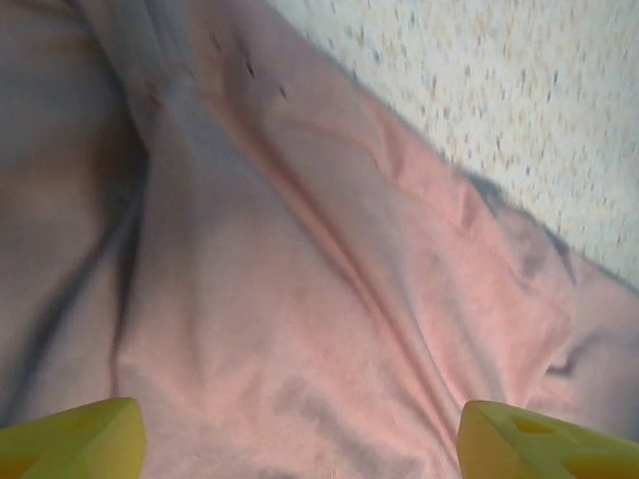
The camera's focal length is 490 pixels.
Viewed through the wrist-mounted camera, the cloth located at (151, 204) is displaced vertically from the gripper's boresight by 2.0 cm up.
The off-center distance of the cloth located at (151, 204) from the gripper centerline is 4.2 cm left.
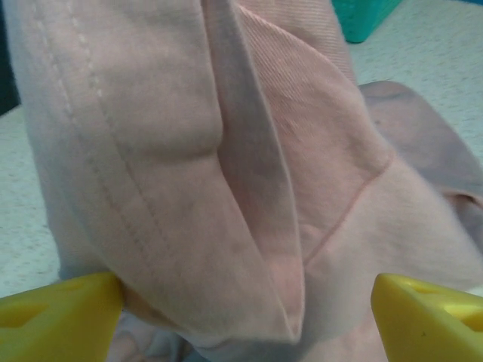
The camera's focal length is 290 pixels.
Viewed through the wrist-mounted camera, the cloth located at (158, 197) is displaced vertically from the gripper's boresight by 3.5 cm up.
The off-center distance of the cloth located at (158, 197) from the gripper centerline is 2.2 cm left.
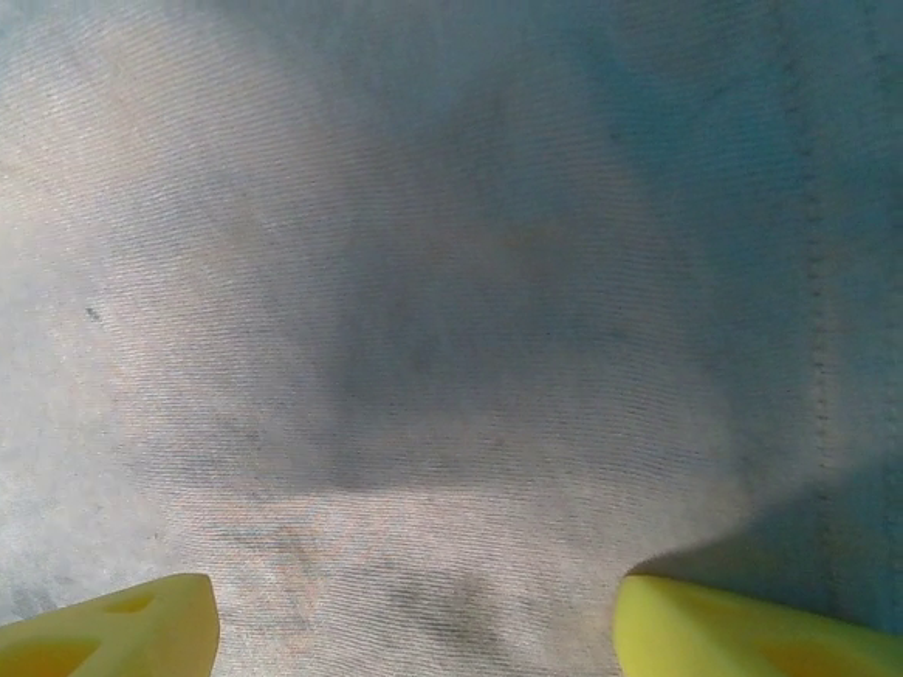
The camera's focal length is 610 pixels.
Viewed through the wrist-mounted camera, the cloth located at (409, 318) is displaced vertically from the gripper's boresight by 4.1 cm up.
